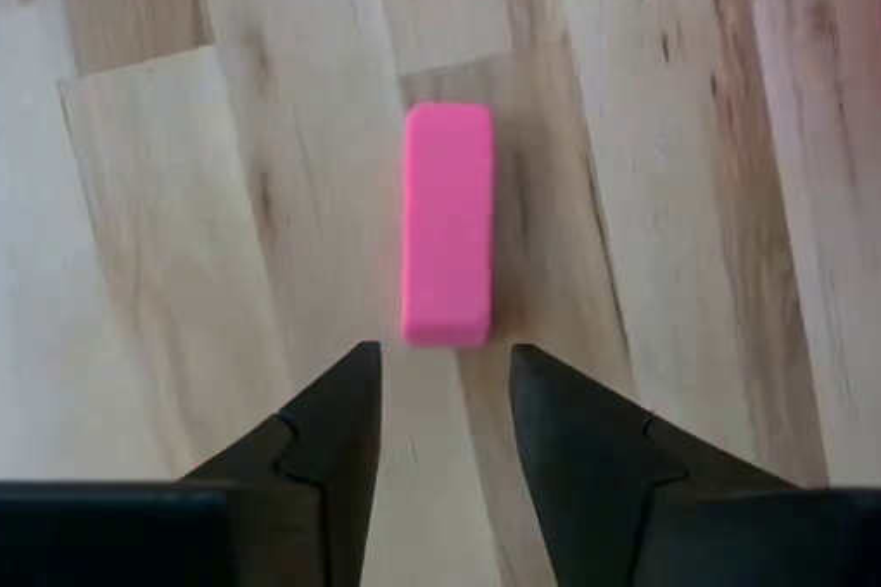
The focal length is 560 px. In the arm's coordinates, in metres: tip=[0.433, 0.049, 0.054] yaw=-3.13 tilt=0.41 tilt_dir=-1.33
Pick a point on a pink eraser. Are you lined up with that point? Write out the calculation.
Pink eraser: at (448, 223)
Where the gripper would land: (450, 362)
Offset right in the picture ≈ 0.000 m
Offset up in the picture ≈ 0.034 m
Picture right, in the arm's axes = (cos(yaw), sin(yaw)) = (cos(-3.13), sin(-3.13)) = (-1.000, -0.012)
Picture up, in the arm's axes = (-sin(yaw), cos(yaw)) = (0.012, -1.000)
Move = offset right × picture right + offset up × picture up = 0.000 × (-1.000, -0.012) + 0.034 × (0.012, -1.000) = (0.000, -0.034) m
Goal = tip + move = (0.433, 0.049) + (0.000, -0.034) = (0.433, 0.015) m
Length of the move = √(0.000² + (-0.034)²) = 0.034 m
Lined up (within 0.02 m)? 0.034 ≥ 0.02, so no
